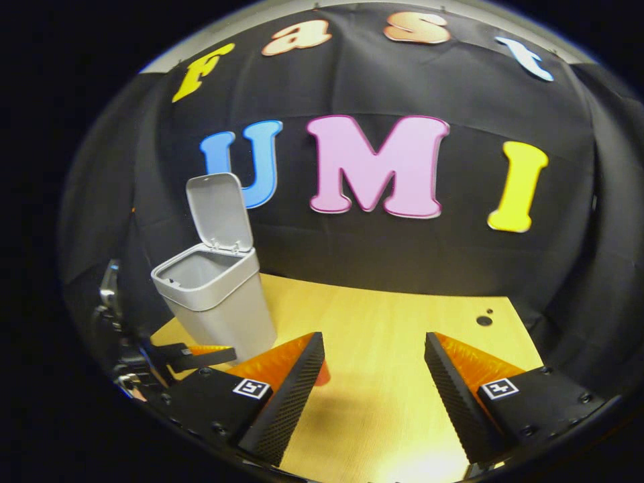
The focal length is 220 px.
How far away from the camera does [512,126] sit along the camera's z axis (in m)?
0.29

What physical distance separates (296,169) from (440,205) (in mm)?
393

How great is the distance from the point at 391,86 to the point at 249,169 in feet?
1.54

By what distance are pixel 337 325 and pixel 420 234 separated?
1.179 ft

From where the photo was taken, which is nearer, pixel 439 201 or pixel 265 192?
pixel 439 201

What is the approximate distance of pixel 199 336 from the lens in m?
0.36

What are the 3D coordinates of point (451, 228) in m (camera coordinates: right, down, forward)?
(0.329, -0.041, 0.479)

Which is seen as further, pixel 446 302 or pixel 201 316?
pixel 446 302

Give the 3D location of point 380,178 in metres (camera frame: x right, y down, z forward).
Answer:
(0.135, -0.174, 0.486)

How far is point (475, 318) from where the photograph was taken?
463 mm

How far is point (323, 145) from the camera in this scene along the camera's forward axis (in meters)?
0.49

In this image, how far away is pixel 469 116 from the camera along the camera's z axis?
0.33m

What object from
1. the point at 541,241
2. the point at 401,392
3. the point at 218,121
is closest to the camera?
the point at 401,392

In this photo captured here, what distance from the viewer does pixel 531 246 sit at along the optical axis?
15.46 inches

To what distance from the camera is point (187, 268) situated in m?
0.47

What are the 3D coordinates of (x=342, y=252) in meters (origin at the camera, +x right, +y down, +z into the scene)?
(0.061, 0.038, 0.640)

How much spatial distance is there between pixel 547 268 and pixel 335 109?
829mm

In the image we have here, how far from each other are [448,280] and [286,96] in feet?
2.53

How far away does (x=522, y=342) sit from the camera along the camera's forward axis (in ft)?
1.02

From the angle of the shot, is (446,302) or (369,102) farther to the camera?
(446,302)

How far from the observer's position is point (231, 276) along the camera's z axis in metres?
0.35

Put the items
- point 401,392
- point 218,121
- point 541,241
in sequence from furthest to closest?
point 218,121, point 541,241, point 401,392

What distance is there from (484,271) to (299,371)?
0.64 m
